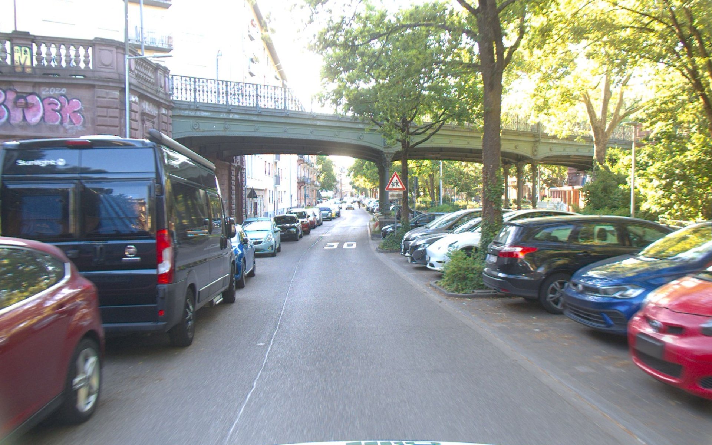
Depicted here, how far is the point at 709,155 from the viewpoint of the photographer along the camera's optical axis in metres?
21.7

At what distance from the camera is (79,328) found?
179 inches

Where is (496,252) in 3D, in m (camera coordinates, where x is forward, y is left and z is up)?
(10.24, -2.30, -0.55)

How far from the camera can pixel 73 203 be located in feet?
22.0

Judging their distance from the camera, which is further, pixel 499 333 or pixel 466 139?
pixel 466 139

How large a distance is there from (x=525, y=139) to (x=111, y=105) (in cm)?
2899

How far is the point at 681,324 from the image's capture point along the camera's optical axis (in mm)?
4942

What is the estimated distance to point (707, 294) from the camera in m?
4.94

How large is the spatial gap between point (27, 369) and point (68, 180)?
3369mm

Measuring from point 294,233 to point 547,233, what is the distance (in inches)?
939

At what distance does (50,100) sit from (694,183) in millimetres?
23266

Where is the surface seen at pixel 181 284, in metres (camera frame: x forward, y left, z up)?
(6.88, 2.07, -0.72)

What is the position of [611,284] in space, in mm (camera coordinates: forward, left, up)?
(7241, -3017, -762)

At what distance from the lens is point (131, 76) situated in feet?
75.0

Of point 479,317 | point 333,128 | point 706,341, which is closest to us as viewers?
point 706,341

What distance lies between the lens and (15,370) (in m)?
3.61

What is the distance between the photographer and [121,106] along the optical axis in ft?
73.8

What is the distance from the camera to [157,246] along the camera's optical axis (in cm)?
676

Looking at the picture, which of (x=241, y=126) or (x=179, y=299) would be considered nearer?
(x=179, y=299)

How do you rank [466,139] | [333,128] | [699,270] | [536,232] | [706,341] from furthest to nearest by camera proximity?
[466,139], [333,128], [536,232], [699,270], [706,341]

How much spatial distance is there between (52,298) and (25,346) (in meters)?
0.61

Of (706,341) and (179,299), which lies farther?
(179,299)

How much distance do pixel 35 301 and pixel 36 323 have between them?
23 centimetres
